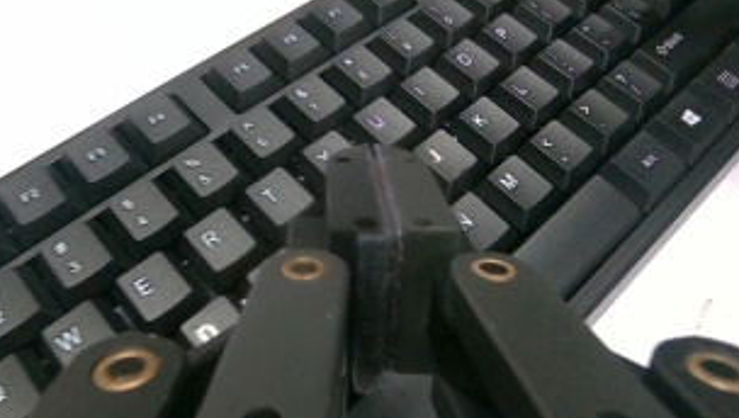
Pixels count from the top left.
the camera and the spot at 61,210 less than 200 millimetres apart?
Yes.
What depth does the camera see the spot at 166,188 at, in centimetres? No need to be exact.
It's about 14 centimetres away.
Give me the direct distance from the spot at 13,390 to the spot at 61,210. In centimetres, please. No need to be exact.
approx 4 centimetres
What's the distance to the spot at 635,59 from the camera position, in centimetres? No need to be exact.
The camera is 18 centimetres from the spot at 635,59.
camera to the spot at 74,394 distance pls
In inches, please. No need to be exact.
I'd estimate 2 inches.
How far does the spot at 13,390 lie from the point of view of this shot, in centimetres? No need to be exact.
10 centimetres or so.
